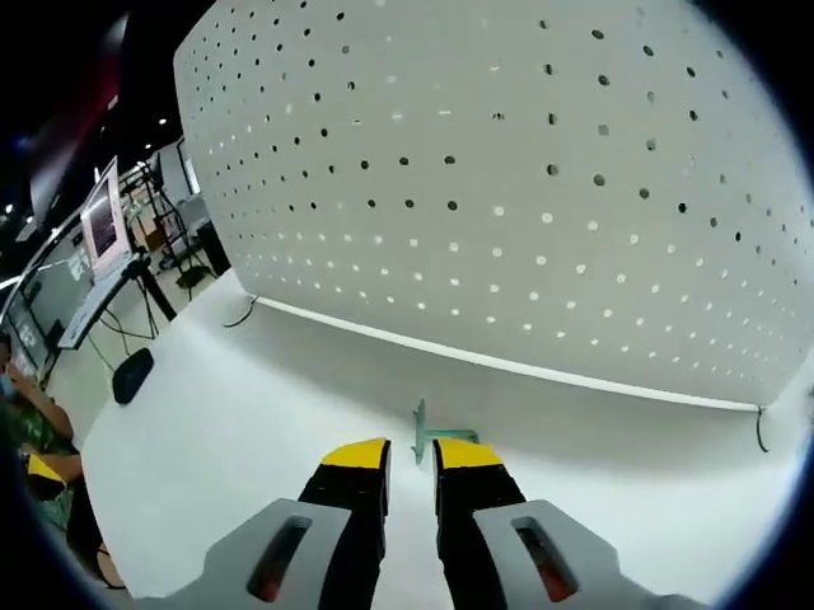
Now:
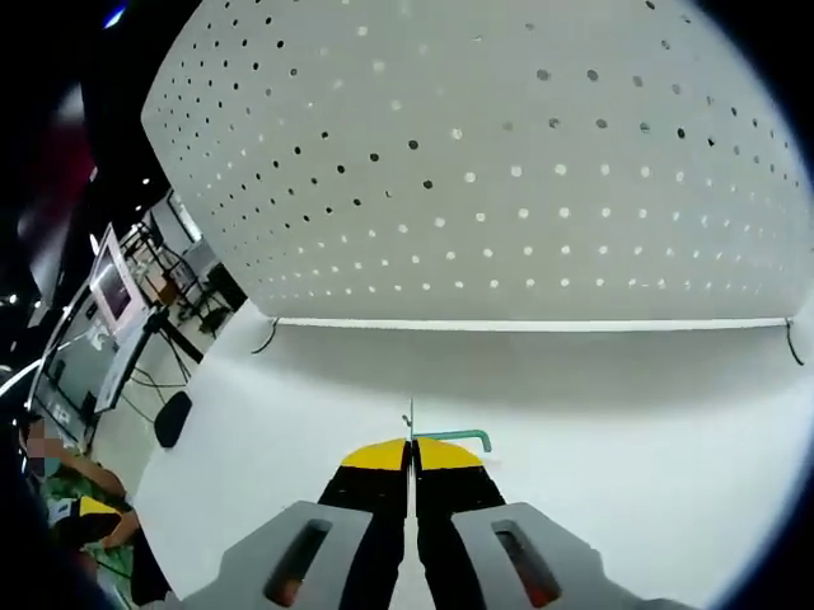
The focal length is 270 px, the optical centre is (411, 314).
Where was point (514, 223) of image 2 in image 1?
[528, 266]
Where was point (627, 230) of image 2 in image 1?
[634, 299]
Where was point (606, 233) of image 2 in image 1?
[612, 297]
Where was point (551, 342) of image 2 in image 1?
[531, 386]
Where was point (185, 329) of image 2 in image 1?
[162, 279]
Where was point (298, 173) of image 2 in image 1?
[317, 156]
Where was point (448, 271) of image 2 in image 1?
[448, 295]
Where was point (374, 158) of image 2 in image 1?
[403, 162]
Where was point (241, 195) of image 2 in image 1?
[251, 162]
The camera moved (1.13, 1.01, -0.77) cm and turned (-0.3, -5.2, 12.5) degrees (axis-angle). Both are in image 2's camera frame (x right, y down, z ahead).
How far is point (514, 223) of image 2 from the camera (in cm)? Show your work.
Same point in image 1: (528, 266)
Lens distortion: too large to triangulate
Depth by eye: about 14.4 cm
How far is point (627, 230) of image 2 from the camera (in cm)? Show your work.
Same point in image 1: (634, 299)
Lens distortion: too large to triangulate
Depth by eye: about 11.5 cm
